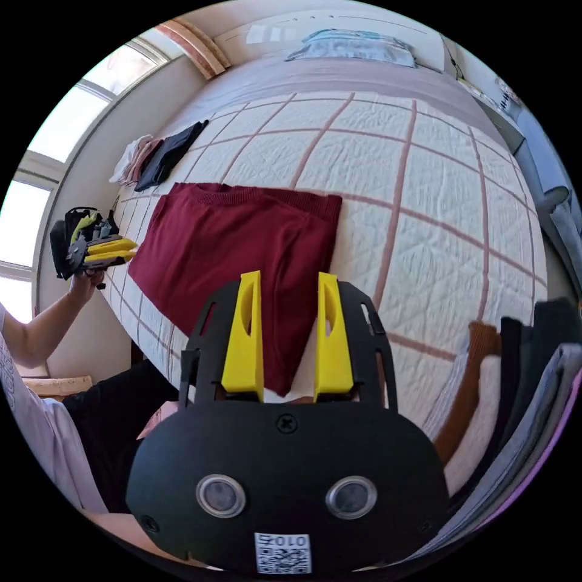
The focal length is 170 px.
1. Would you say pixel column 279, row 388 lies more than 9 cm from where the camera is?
Yes
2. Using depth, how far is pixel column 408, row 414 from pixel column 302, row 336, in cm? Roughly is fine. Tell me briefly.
I'd say 19 cm.
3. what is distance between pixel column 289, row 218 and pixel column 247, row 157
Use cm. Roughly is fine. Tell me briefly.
Somewhere around 21 cm.
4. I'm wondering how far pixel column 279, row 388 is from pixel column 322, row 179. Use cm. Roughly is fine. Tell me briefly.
approx 31 cm
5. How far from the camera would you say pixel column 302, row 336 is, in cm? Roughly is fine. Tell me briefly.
About 21 cm from the camera.
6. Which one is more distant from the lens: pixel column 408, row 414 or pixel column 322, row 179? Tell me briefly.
Farther: pixel column 322, row 179
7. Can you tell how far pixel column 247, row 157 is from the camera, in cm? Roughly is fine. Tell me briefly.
It's about 28 cm away.
